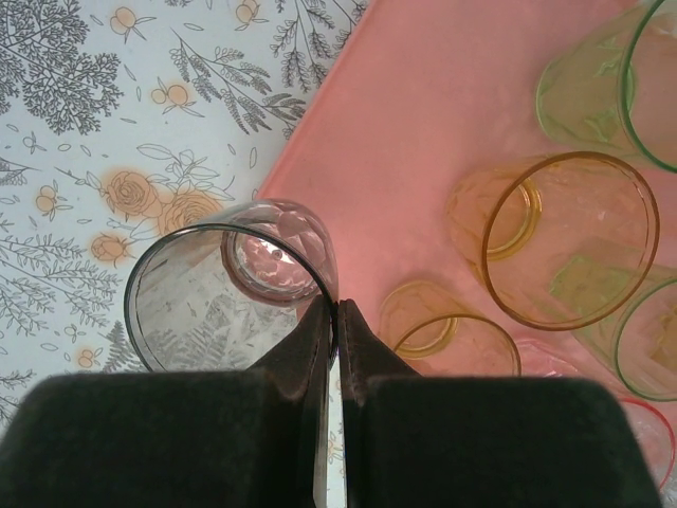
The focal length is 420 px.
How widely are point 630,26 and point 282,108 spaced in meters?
0.174

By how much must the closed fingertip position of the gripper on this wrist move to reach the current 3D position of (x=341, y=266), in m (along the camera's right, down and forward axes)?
(0.002, -0.010, 0.127)

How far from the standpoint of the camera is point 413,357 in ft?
0.967

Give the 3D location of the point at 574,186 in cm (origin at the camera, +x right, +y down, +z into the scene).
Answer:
(15.5, -4.3, 27.3)

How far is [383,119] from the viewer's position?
0.253 m

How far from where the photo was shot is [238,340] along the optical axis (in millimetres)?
181

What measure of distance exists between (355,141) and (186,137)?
0.103 meters

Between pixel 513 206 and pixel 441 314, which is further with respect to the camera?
pixel 513 206

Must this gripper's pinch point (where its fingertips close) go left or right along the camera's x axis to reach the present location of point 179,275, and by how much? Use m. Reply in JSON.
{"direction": "left", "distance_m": 0.063}

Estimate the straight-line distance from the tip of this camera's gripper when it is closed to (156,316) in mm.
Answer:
68

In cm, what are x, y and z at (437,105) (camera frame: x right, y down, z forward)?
(5.9, -9.0, 25.3)

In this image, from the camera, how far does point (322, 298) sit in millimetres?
142

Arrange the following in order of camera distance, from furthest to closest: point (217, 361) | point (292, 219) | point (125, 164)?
point (125, 164) → point (292, 219) → point (217, 361)

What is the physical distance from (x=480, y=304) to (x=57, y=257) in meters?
0.282

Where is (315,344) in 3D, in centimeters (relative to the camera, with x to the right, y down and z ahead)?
(-0.6, 2.2, 10.0)

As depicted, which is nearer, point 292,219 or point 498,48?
point 292,219

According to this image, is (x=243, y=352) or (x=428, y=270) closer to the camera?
(x=243, y=352)

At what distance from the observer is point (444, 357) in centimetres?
29.9

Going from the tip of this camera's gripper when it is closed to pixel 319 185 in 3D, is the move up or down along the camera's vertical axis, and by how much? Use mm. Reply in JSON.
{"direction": "up", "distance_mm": 61}

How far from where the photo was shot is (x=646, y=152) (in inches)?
7.00

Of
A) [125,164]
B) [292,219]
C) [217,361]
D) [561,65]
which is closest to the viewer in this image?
[217,361]

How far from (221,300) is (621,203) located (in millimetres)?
197

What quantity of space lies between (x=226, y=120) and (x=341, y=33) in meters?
0.084

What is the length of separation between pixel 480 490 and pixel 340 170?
24.0cm

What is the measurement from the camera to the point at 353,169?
260 millimetres

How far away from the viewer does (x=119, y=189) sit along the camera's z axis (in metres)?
0.256

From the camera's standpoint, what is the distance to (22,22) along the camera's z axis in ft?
0.751
